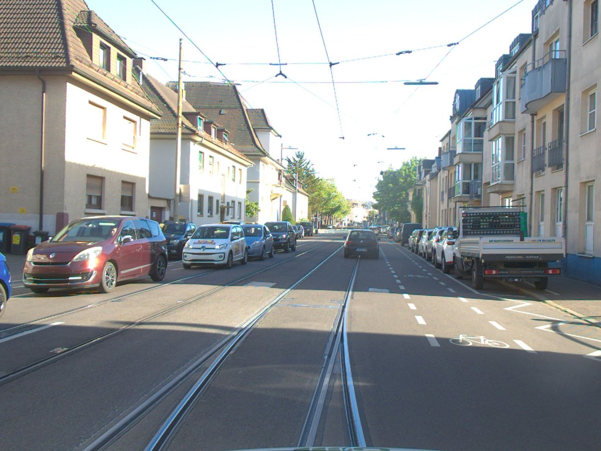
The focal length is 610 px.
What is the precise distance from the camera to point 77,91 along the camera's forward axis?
2427 cm

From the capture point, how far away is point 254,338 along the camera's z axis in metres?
8.26

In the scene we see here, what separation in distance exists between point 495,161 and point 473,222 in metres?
11.6

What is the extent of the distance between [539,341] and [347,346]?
2.96 m

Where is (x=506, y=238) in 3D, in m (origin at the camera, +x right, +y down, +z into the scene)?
(5.22, 0.31, 15.32)

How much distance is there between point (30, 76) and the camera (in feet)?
77.2

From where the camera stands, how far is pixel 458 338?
28.6 feet

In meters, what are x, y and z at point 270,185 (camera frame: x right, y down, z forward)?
(-3.49, -4.45, 70.00)

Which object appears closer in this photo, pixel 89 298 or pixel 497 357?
pixel 497 357

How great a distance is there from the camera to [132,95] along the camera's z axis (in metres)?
28.9

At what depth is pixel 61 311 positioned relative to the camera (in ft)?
33.5

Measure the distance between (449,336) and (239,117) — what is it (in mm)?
62562

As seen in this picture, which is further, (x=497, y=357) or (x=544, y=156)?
(x=544, y=156)

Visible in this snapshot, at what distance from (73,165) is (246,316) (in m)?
16.5

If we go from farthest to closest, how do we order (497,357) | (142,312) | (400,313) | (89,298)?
(89,298) > (400,313) > (142,312) > (497,357)

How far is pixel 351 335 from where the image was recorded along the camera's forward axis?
870 centimetres

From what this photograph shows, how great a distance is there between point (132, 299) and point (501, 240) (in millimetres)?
9114

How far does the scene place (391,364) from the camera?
22.4 feet

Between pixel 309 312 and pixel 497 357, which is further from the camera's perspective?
pixel 309 312

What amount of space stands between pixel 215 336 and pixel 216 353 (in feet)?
3.42

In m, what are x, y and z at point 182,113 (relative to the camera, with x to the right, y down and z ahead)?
(-8.62, -7.82, 44.46)

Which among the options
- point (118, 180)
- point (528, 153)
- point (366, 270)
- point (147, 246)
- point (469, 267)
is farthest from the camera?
point (118, 180)

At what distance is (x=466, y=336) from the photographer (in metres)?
8.93
